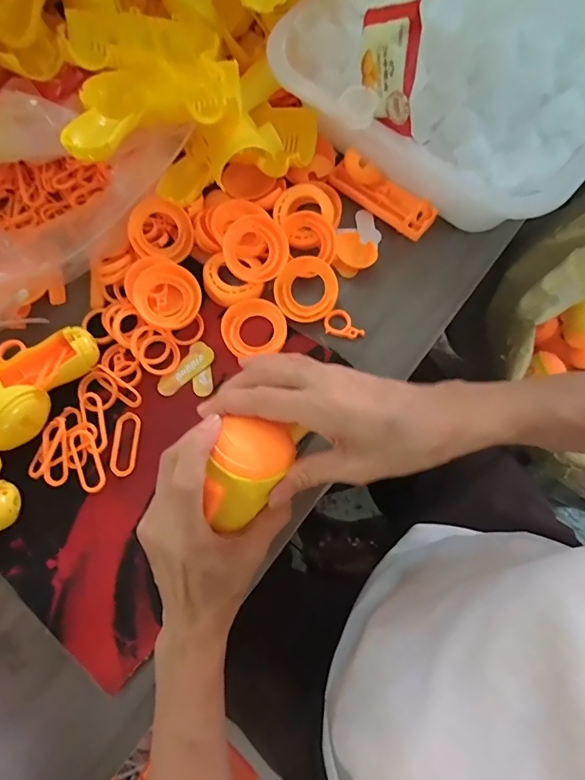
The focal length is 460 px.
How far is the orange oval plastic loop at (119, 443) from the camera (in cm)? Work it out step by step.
Opposite edges: (130, 411), (120, 478)
True span ≈ 5.8 cm
Span in the image = sqrt((130 - 120)^2 + (478 - 411)^2) = 68 px
Depth = focal length * true span / span in the image = 460 * 5.8 / 68 = 39.2 cm
